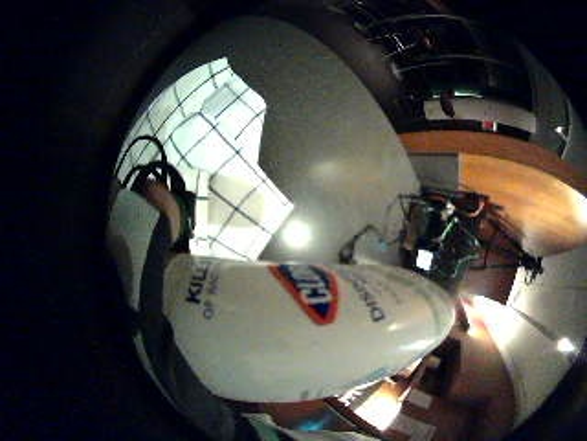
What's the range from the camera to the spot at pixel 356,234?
39.4cm

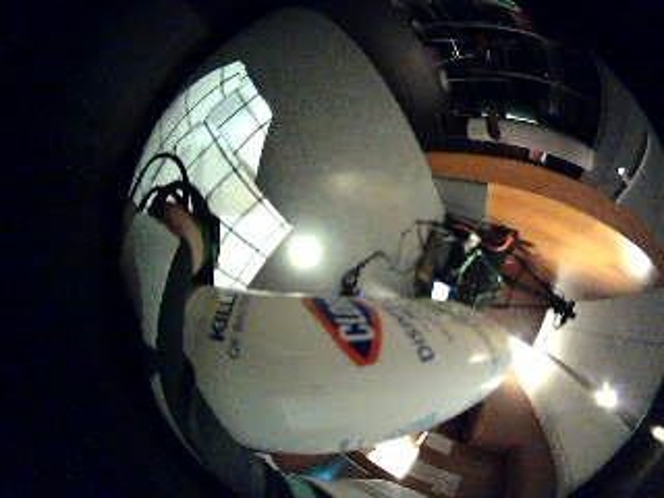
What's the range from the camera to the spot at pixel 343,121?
23.0cm

